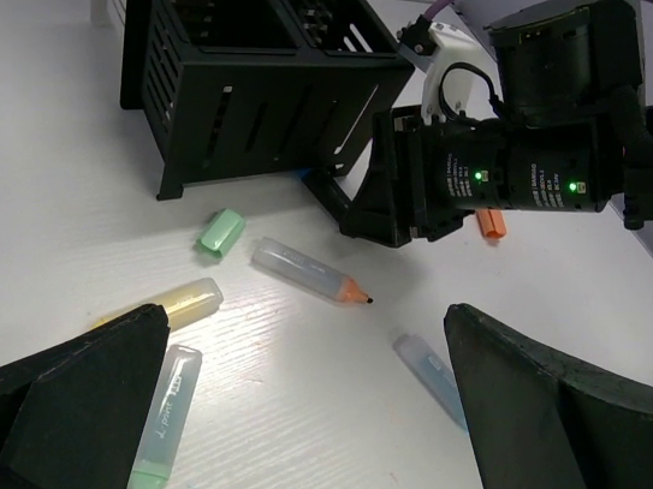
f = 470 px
To fit around the green cap at (221, 233), the fingers should spread 21 mm.
Looking through the camera, the green cap at (221, 233) is about 352 mm away.
The orange cap at (492, 221) lies at roughly 493 mm from the camera.
